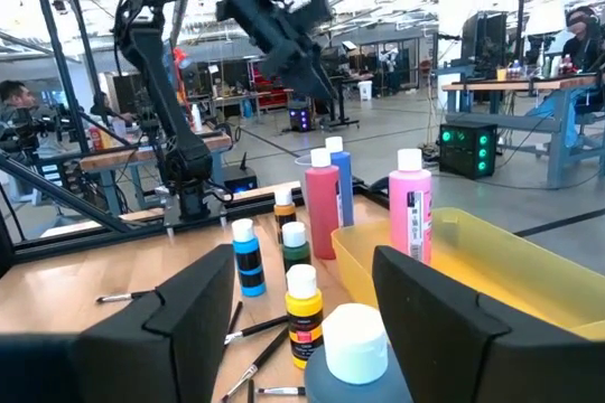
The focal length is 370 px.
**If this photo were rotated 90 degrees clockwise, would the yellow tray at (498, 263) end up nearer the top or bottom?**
bottom

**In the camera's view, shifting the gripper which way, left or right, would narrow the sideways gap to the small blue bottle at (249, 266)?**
left

